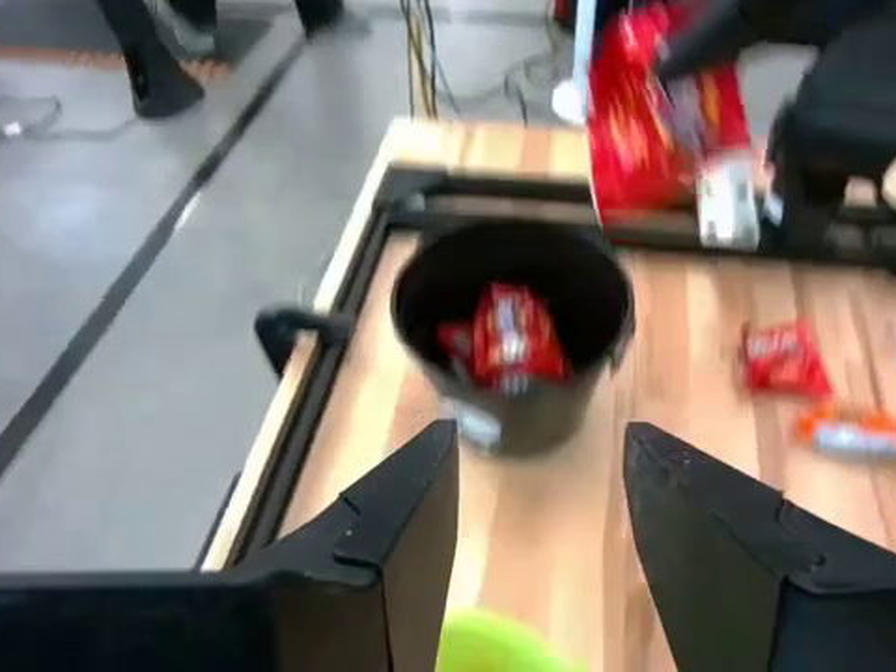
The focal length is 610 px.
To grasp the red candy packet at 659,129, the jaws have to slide right.
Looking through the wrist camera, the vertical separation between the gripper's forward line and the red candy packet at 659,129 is 5.3 cm up.
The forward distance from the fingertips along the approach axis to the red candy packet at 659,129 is 15.8 cm.
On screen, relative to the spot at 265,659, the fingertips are higher.
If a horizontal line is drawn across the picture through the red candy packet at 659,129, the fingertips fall below it.
